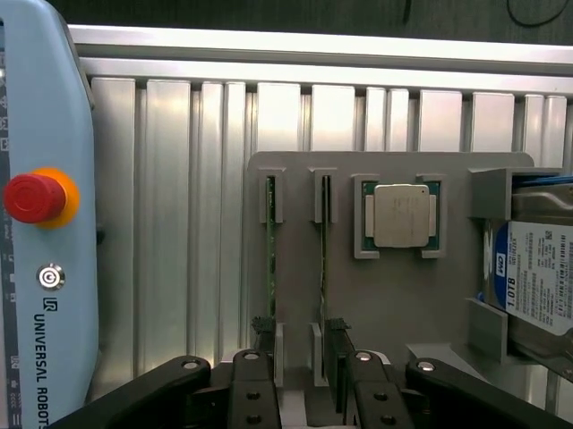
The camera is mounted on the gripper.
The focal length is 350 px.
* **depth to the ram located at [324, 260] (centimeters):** 24.3
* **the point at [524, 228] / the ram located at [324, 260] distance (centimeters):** 12.3
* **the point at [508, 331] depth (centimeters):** 22.5
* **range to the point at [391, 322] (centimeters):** 25.7
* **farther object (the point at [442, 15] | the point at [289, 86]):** point at [442, 15]
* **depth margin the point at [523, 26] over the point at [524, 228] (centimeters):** 92.3
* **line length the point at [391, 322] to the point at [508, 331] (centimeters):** 7.3
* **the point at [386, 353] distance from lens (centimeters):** 25.8
